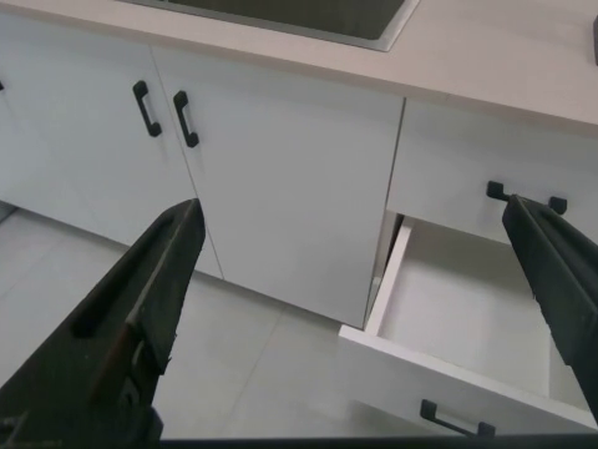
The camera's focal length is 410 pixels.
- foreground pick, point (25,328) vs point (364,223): point (364,223)
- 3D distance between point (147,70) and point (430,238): 620 mm
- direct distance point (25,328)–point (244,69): 1032 mm
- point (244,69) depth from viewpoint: 588 mm
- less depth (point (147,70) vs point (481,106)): point (481,106)
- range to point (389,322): 737 mm
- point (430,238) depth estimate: 860 mm
